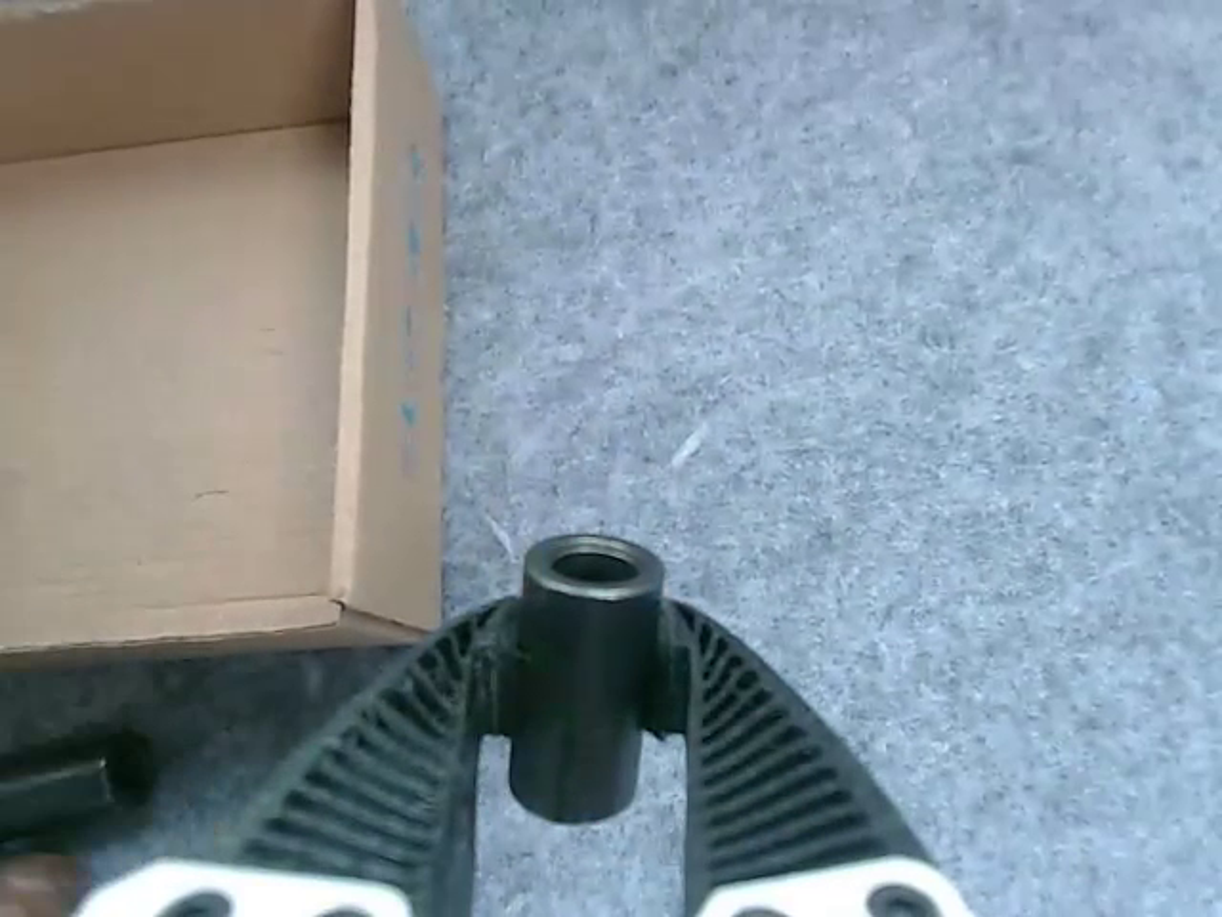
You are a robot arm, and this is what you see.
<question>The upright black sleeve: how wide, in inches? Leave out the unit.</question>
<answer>0.8</answer>
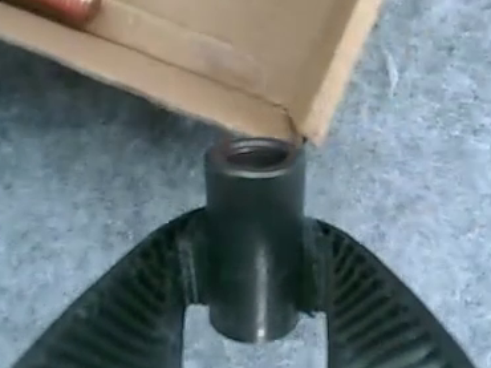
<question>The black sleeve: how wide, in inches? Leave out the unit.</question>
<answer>0.7</answer>
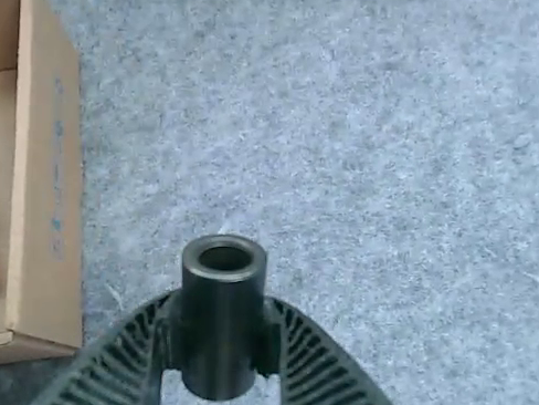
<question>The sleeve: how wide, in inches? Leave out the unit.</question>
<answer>0.8</answer>
